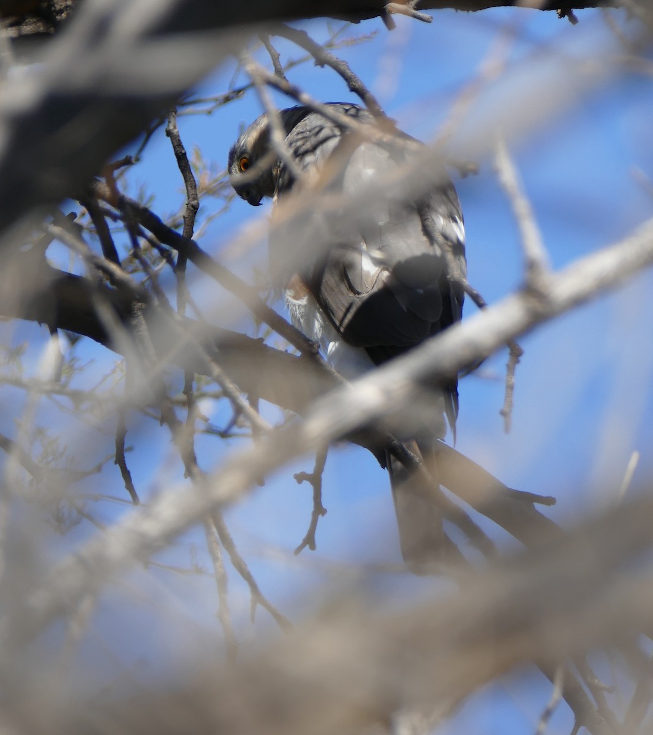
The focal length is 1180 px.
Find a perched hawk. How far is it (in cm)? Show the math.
Pixel: (365, 264)
Opposite edges: (305, 106), (442, 547)
Span in the image = sqrt((442 - 305)**2 + (547 - 106)**2) = 462 px
Physical span ~ 36.0 cm
Distance from the camera = focal length * physical span / span in the image = 1180 * 36.0 / 462 = 91.9 cm
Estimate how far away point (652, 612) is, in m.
0.450
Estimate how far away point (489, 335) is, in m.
0.494
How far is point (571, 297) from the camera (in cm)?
49.5
